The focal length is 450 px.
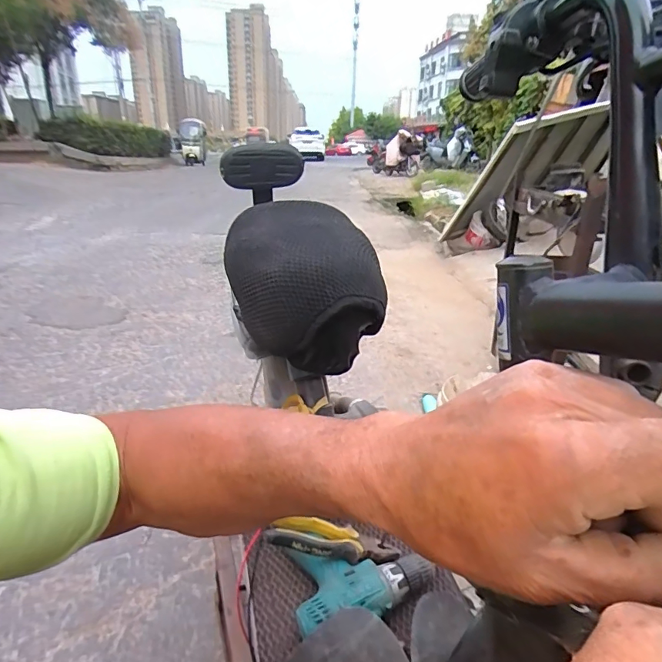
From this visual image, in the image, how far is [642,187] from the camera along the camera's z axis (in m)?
0.253

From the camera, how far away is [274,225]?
25.89 inches

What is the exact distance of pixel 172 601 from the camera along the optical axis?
98.6 centimetres

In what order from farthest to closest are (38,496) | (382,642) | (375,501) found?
(382,642), (38,496), (375,501)

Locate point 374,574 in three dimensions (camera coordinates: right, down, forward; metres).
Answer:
(0.054, 0.303, 0.562)

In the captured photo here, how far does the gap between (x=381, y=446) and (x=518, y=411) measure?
2.72 inches

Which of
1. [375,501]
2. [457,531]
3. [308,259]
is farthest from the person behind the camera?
[308,259]

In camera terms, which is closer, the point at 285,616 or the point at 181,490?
the point at 181,490

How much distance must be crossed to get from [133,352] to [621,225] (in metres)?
2.319

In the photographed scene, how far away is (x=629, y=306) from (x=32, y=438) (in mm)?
326

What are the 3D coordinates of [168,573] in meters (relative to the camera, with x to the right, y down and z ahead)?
(-0.377, 0.565, 1.050)

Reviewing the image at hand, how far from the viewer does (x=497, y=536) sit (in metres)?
0.150

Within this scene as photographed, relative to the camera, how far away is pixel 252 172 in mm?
1012

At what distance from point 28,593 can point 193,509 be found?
107.0cm

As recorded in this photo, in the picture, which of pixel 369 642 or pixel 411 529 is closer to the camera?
pixel 411 529

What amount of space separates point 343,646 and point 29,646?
2.679ft

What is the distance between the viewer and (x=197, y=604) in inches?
38.09

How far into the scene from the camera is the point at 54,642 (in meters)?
0.911

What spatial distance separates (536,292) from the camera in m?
0.203

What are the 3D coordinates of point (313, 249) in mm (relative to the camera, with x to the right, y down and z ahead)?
(-22, -102, 562)

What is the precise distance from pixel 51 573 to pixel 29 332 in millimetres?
1821

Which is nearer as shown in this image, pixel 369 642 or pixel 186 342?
pixel 369 642

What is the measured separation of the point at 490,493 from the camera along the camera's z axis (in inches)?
5.89
